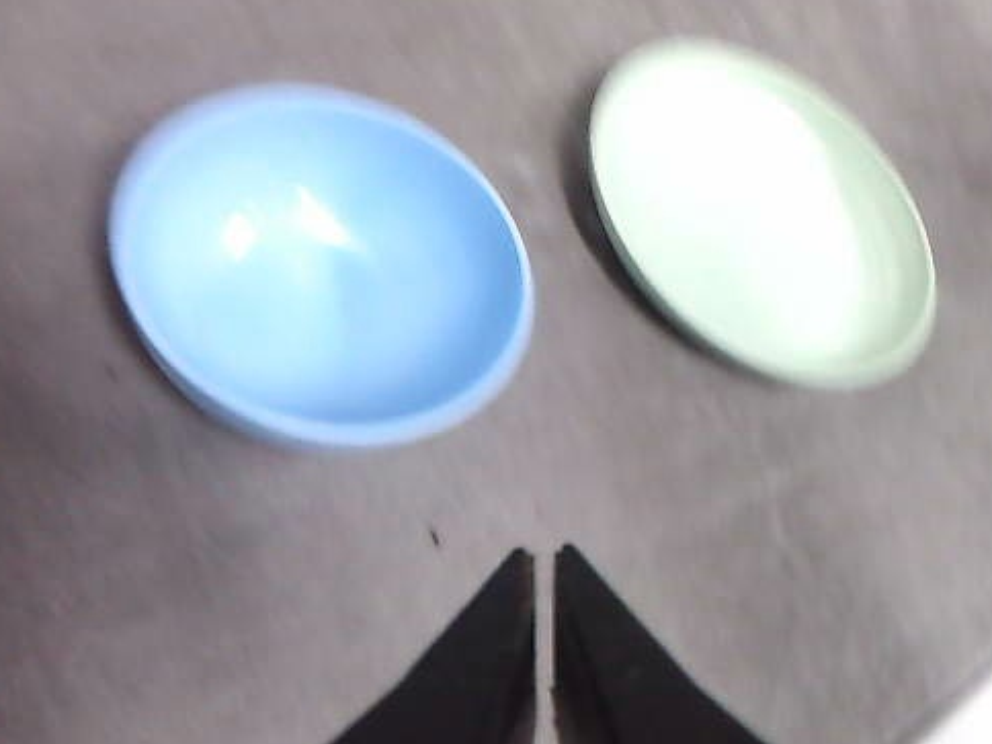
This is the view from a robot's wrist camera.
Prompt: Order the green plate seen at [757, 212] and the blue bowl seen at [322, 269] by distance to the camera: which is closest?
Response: It looks like the blue bowl is nearer.

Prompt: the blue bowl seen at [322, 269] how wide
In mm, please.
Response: Just about 143mm.

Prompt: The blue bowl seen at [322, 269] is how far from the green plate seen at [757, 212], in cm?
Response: It's about 24.0cm.

